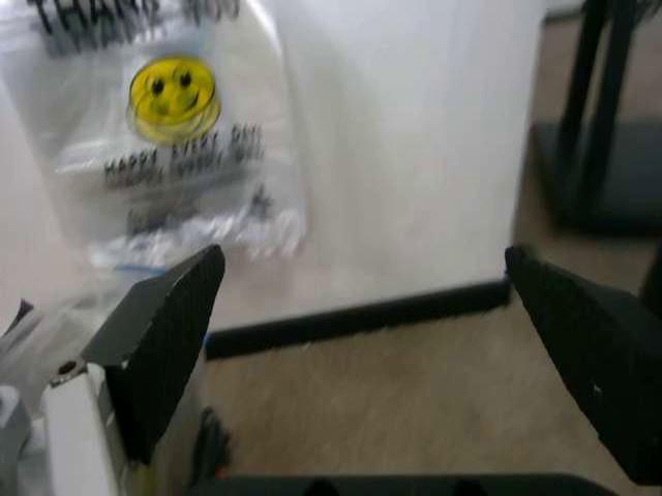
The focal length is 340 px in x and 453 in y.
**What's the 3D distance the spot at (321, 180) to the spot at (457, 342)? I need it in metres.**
0.326m

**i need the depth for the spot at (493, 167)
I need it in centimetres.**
52.6cm

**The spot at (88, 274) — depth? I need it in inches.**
18.5in

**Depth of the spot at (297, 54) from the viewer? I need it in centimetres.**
44.3cm

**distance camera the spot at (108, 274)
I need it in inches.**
18.6in

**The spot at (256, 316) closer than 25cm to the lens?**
no

